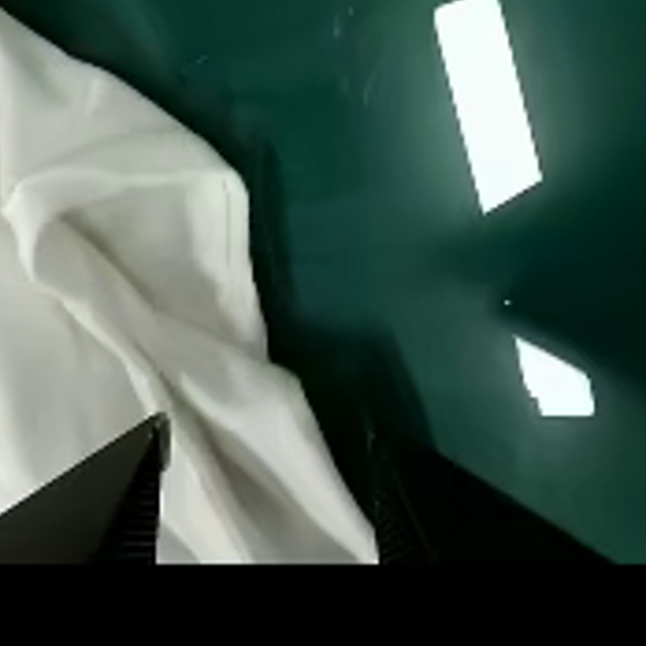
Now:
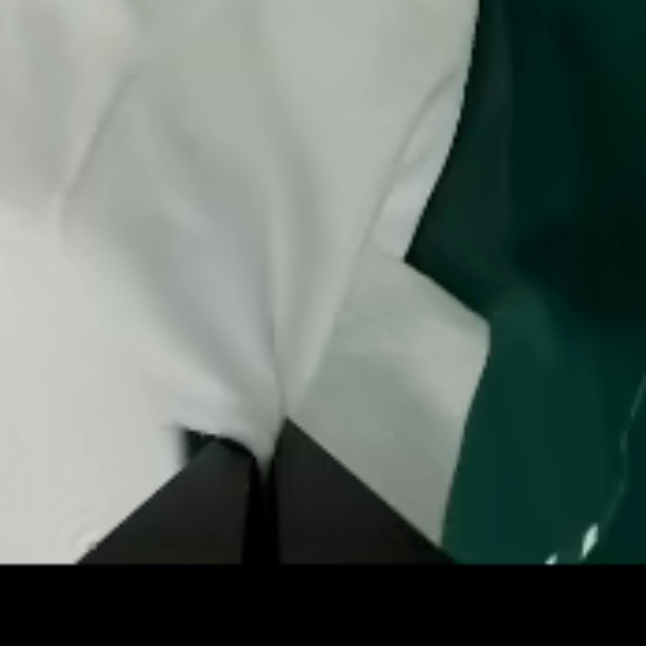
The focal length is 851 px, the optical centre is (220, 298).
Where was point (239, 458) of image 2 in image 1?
on the gripper
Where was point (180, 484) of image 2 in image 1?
on the gripper
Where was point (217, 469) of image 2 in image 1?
on the gripper
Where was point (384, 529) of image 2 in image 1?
on the gripper
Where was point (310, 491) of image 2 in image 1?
on the gripper
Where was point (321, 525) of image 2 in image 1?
on the gripper
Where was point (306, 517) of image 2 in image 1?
on the gripper
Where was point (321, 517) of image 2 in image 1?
on the gripper
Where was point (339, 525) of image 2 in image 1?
on the gripper
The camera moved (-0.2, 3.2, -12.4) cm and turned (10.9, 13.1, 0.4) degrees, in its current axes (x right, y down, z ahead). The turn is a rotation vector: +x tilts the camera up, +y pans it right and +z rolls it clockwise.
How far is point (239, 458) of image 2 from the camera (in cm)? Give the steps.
Same point in image 1: it moves with the camera, so can't triangulate
Depth ≈ 14.0 cm
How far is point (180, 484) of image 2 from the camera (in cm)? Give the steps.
Same point in image 1: it moves with the camera, so can't triangulate
Depth ≈ 13.1 cm
